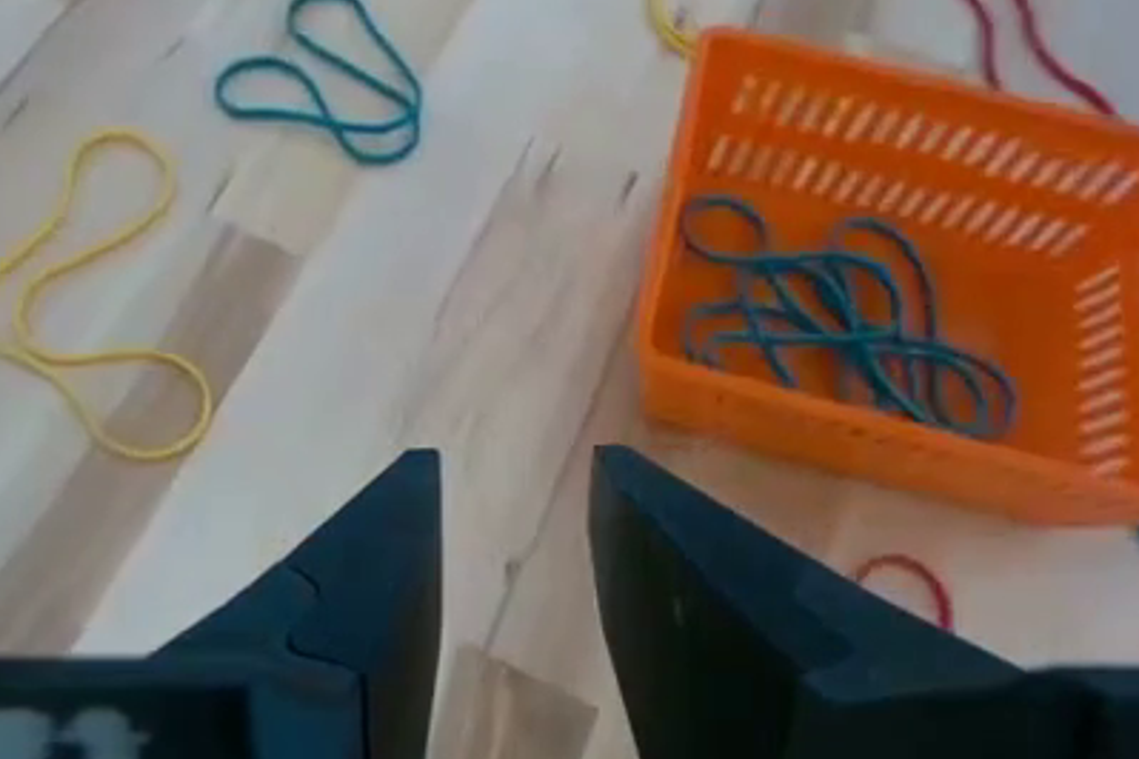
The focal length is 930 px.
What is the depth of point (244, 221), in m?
0.300
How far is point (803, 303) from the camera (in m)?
0.291
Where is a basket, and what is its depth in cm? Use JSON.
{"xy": [1071, 215], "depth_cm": 28.1}
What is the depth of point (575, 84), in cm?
33.0
